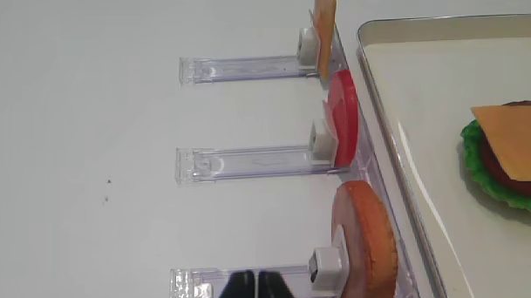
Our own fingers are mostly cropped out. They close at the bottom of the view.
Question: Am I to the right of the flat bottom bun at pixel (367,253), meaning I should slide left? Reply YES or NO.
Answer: NO

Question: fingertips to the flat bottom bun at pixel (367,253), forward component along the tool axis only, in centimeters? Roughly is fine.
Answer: 12 cm

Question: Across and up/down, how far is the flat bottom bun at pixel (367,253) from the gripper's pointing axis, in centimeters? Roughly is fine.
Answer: 7 cm to the right; 6 cm down

